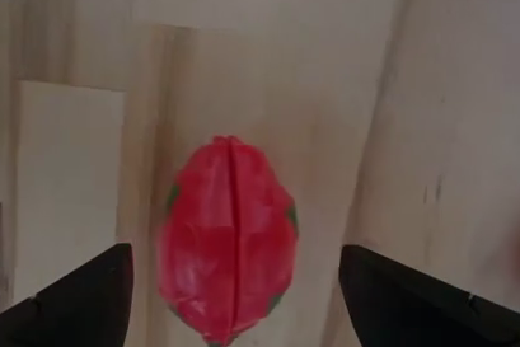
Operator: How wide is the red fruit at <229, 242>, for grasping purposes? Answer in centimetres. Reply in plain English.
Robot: The width of the red fruit at <229, 242> is 5.2 cm.
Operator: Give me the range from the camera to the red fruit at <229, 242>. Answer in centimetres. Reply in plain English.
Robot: The red fruit at <229, 242> appears at a camera distance of 11.6 cm.
